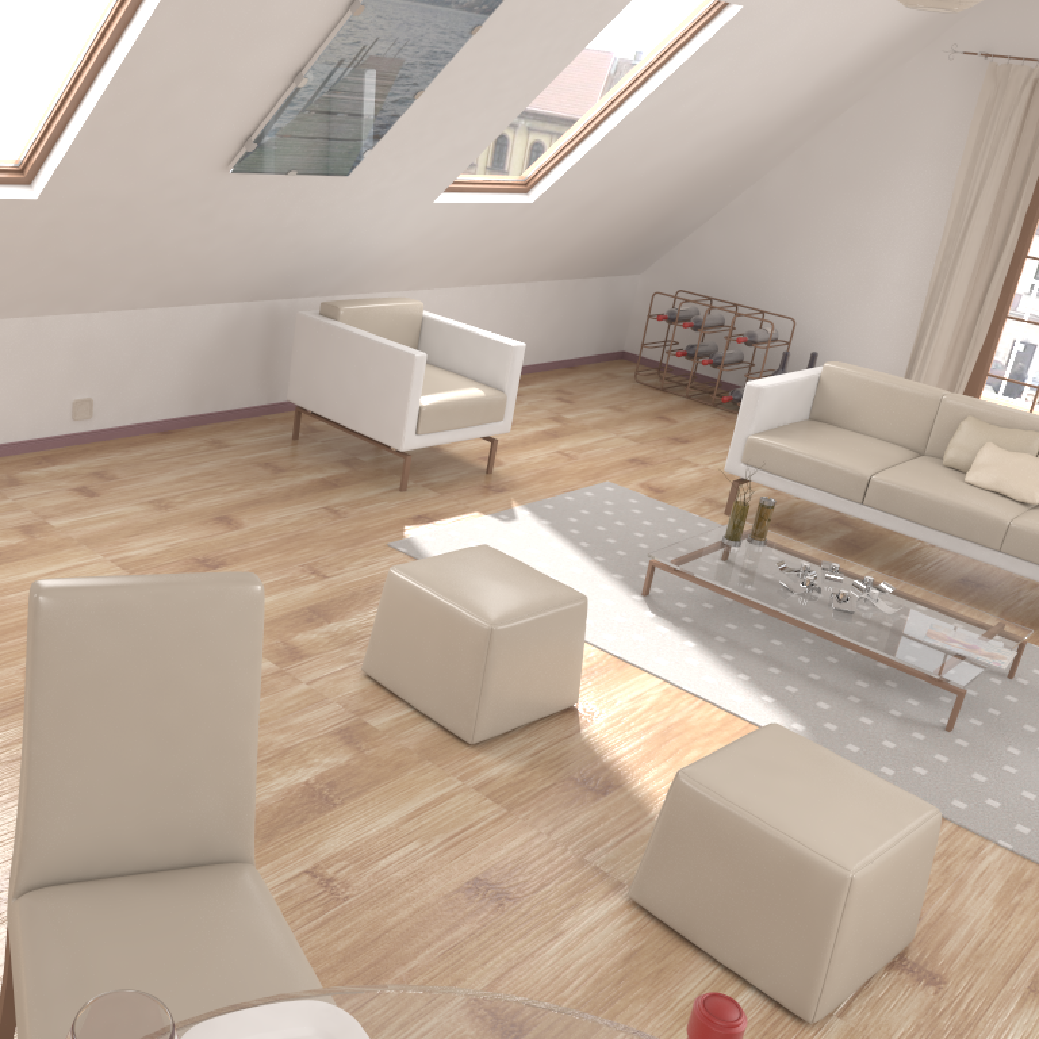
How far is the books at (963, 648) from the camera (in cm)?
409.3
